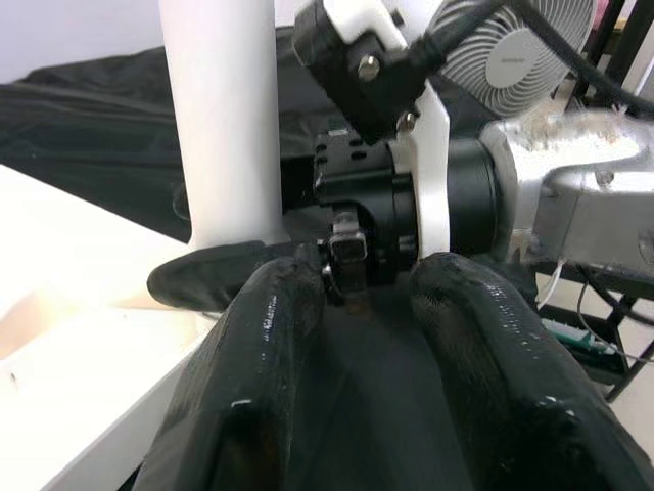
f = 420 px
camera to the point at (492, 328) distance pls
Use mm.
about 64 mm

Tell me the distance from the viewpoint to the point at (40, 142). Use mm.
about 337 mm

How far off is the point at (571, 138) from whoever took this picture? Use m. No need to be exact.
about 0.15 m

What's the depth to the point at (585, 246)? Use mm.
about 153 mm

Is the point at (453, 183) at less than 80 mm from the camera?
no

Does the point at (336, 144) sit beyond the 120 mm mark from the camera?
yes

